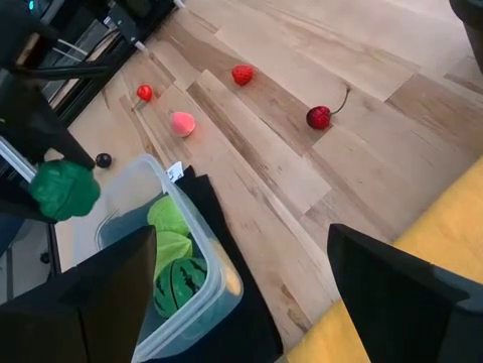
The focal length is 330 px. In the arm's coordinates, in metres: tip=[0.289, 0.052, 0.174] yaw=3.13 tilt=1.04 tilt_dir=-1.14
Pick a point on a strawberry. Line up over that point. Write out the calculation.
Strawberry: pixel (242, 74)
Spot straight below the gripper: (379, 312)
Gap right in the picture: about -0.087 m
Gap up in the picture: about 0.283 m
Picture right, in the arm's axes = (cos(yaw), sin(yaw)) = (cos(3.13), sin(3.13)) = (-1.000, 0.012)
Picture up, in the arm's axes = (-sin(yaw), cos(yaw)) = (-0.012, -1.000)
Move = gap right * picture right + gap up * picture up = -0.087 * (-1.000, 0.012) + 0.283 * (-0.012, -1.000) = (0.084, -0.284) m
Target = tip + move = (0.289, 0.052) + (0.084, -0.284) = (0.373, -0.232) m
Distance to move = sqrt(0.084^2 + (-0.284)^2) = 0.296 m
Lined up before the move (within 0.02 m)? 0.296 >= 0.02, so no
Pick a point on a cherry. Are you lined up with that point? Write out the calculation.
Cherry: pixel (320, 117)
Spot straight below the gripper: (379, 312)
Gap right in the picture: about -0.008 m
Gap up in the picture: about 0.177 m
Picture right, in the arm's axes = (cos(yaw), sin(yaw)) = (cos(3.13), sin(3.13)) = (-1.000, 0.012)
Picture up, in the arm's axes = (-sin(yaw), cos(yaw)) = (-0.012, -1.000)
Move = gap right * picture right + gap up * picture up = -0.008 * (-1.000, 0.012) + 0.177 * (-0.012, -1.000) = (0.006, -0.177) m
Target = tip + move = (0.289, 0.052) + (0.006, -0.177) = (0.295, -0.125) m
Distance to move = sqrt(0.006^2 + (-0.177)^2) = 0.177 m
Lined up (within 0.02 m)? 0.177 >= 0.02, so no
